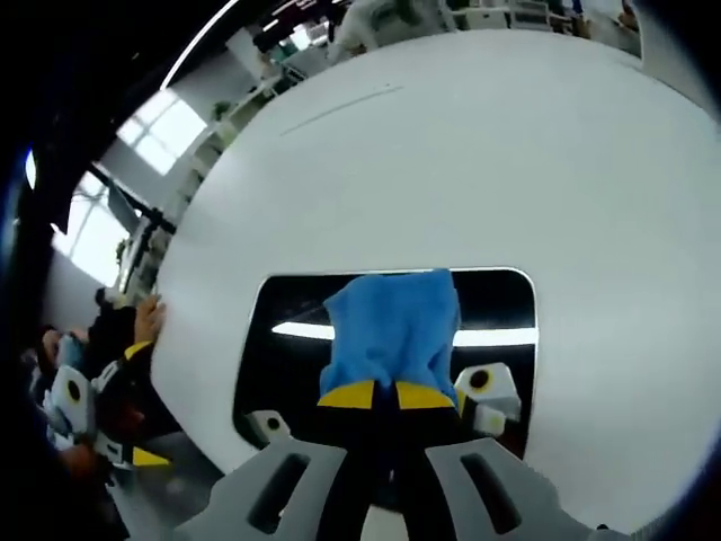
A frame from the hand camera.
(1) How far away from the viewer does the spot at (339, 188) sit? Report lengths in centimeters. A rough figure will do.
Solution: about 24 cm
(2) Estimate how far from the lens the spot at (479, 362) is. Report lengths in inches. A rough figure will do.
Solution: about 5 in
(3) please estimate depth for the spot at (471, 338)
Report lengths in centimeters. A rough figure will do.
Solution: about 12 cm
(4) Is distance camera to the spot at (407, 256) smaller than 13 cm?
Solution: nope
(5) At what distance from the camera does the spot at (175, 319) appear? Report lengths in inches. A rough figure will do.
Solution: about 13 in
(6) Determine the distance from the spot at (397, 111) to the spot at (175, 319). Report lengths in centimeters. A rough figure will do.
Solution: about 51 cm
